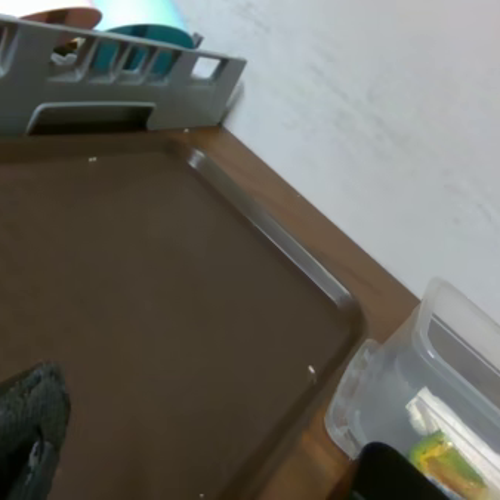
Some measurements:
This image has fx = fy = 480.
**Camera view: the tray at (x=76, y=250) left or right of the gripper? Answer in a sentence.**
I'm going with left.

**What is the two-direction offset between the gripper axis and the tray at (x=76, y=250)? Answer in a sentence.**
Go 15.3 cm left and 7.7 cm down.

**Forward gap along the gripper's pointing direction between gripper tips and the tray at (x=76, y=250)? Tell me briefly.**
22.1 cm forward.

